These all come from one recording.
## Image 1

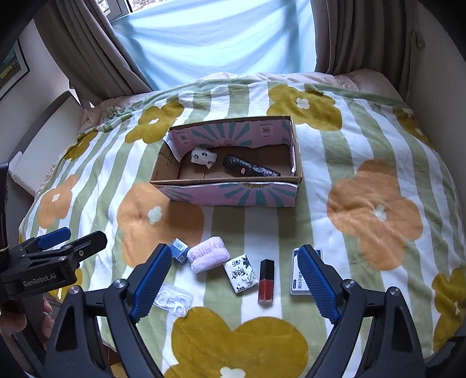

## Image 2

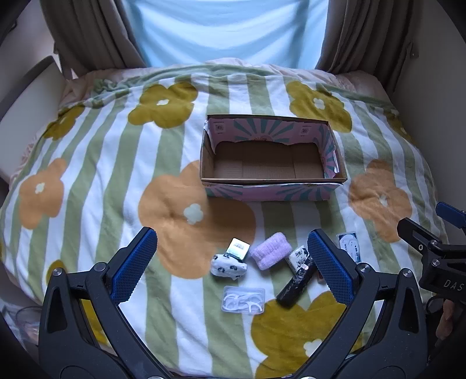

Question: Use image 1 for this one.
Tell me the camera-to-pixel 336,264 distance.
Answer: Estimated at 27.6 cm.

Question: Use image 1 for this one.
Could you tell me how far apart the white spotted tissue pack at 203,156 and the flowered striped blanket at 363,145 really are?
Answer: Around 42.7 cm, point to point.

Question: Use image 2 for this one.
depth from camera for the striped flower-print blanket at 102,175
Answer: That's 43.1 cm.

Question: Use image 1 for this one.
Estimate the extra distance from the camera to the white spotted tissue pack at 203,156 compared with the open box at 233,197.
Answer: My estimate is 7.9 cm.

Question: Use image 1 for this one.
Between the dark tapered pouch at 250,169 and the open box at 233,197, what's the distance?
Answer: Looks like 8.2 cm.

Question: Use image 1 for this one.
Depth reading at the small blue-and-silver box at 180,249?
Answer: Estimated at 33.4 cm.

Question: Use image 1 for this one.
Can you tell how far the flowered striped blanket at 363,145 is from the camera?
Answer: Its depth is about 36.4 cm.

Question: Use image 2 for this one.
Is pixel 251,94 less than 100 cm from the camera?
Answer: Yep.

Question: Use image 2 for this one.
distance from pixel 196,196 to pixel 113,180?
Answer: Somewhere around 25.4 cm.

